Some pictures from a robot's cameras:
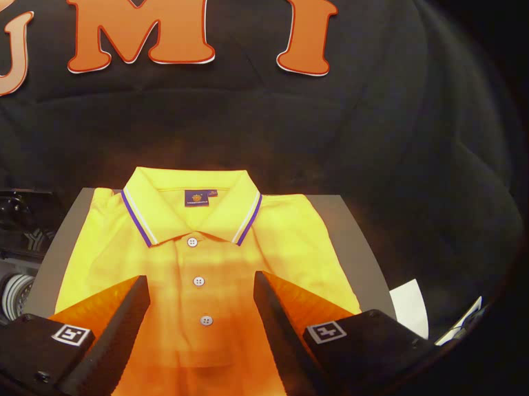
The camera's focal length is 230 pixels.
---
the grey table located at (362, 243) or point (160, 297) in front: Point (160, 297).
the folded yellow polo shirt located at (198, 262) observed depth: 0.192 metres.
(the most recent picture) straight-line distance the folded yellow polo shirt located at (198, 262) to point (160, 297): 0.052 metres.
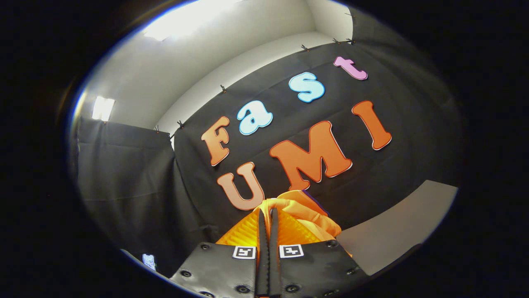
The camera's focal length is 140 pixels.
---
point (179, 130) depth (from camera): 1.176 metres.
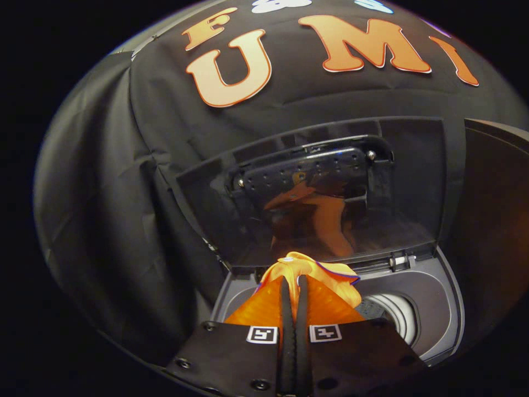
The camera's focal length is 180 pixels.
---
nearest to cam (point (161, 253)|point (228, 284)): Point (228, 284).
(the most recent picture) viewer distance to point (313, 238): 0.235 metres.
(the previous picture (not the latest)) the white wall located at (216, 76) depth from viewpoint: 1.576 metres.
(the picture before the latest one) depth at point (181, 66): 1.405 metres.
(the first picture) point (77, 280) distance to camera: 0.135 metres.
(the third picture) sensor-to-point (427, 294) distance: 0.140 metres.
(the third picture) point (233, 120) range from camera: 0.563 metres.
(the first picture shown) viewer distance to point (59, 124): 0.428 metres.
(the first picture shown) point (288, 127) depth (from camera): 0.659 metres.
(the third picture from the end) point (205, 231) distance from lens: 0.223 metres.
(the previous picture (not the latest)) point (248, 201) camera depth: 0.827 metres.
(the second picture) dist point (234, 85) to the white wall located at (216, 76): 0.947 metres.
